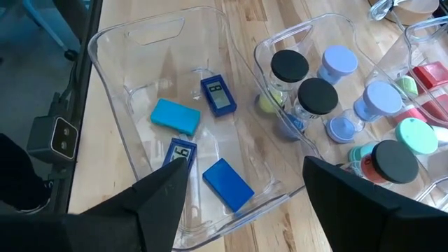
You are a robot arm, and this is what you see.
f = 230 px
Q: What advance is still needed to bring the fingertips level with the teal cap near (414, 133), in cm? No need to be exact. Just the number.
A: 14
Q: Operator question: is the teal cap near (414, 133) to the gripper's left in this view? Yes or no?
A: no
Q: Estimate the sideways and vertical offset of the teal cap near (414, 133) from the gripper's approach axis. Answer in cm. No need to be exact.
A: right 20, then down 4
